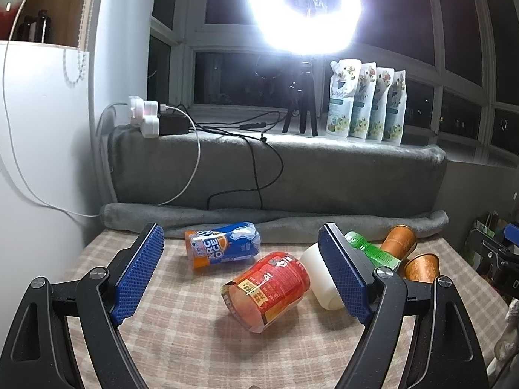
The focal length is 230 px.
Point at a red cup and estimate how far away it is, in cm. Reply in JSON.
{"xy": [267, 290], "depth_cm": 24.4}
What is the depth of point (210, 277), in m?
0.350
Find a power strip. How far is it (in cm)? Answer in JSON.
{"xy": [148, 116], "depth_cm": 43.3}
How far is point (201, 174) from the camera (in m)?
0.464
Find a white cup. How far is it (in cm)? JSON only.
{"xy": [316, 275], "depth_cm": 29.8}
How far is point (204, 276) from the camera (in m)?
0.349
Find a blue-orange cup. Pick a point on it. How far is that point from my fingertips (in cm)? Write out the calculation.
Where the fingertips would meet: at (240, 224), depth ≈ 13.1 cm
Blue-orange cup: at (223, 244), depth ≈ 36.2 cm
Ahead = object depth - fingertip depth = 36.2 - 13.1 = 23.1 cm
Right of the fingertips ≈ -2.9 cm
Down from the fingertips ≈ 9.8 cm
Distance = √(ahead² + right² + down²) = √(23.1² + (-2.9)² + 9.8²) = 25.3 cm
